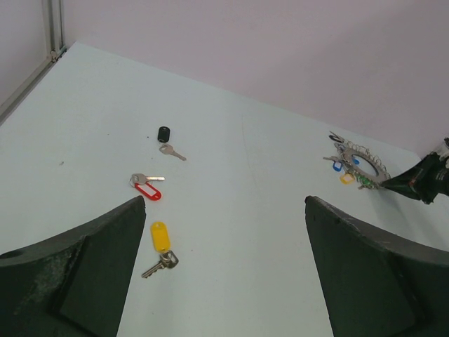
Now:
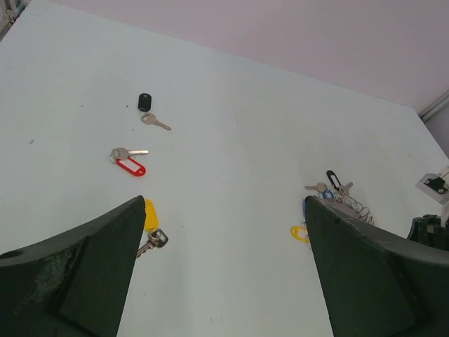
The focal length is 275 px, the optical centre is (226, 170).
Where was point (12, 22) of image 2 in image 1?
[53, 61]
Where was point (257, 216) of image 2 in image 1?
[264, 246]
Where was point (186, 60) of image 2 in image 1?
[203, 99]
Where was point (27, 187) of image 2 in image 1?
[53, 204]
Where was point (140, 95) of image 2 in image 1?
[160, 128]
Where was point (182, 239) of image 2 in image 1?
[192, 263]
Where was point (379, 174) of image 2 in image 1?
[383, 213]
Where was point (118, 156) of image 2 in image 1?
[137, 180]
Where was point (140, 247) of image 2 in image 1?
[151, 266]
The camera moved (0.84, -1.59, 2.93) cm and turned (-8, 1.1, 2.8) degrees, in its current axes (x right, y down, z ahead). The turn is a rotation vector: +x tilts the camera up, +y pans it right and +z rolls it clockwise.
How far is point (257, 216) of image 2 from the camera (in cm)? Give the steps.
Match in image 1: (264, 246)
Lens distortion: small
With the camera's turn undone = (264, 246) rotated by (8, -1.1, -2.8) degrees = (260, 204)
Disparity in y = 204 - 216 = -12 px
Pixels from centre = 204 - 170 = 34 px
Depth = (focal length * move down - pixels from centre * move ahead) / disparity = (275 * (-1.59) - 34 * 2.93) / (-12) = (-437.25 - 99.62) / (-12) = -536.87 / (-12) = 44.7 cm
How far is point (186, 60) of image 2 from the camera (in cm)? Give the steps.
Match in image 1: (203, 99)
Lens distortion: small
With the camera's turn undone = (203, 99) rotated by (8, -1.1, -2.8) degrees = (192, 57)
Disparity in x = 192 - 186 = 6 px, too small to triangulate
Estimated depth: about 62.3 cm
